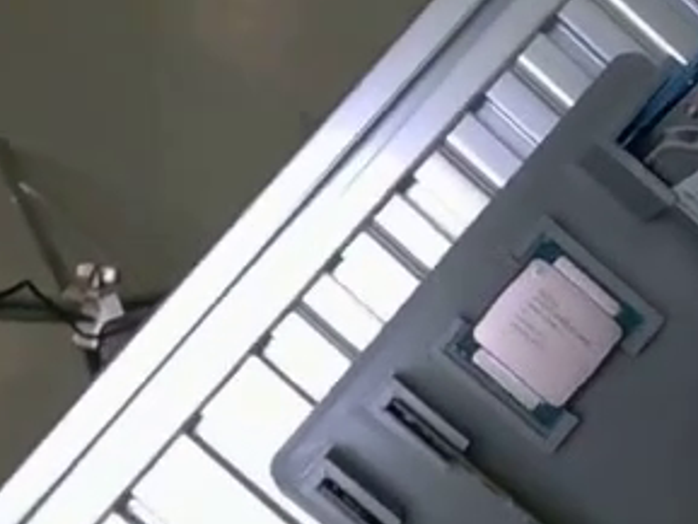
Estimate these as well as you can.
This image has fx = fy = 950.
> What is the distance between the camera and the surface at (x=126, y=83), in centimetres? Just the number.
127.3
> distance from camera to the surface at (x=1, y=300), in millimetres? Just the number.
634
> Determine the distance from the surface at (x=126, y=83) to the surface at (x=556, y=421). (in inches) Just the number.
41.2
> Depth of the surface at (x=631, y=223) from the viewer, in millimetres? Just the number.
345
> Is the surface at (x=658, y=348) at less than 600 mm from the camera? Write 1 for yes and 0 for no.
1
